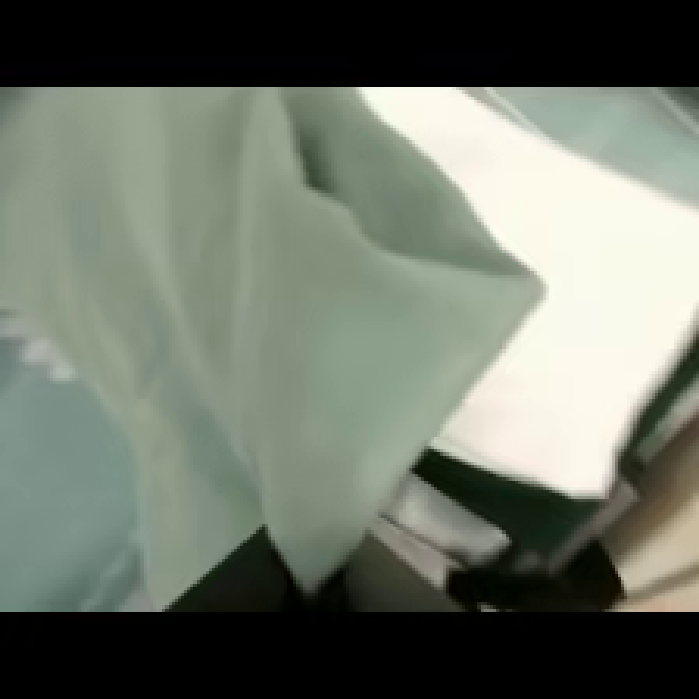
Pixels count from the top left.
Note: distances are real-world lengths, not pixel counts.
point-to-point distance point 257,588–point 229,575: 0.8 cm
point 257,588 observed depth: 14.0 cm
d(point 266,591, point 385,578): 2.4 cm
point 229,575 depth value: 14.5 cm
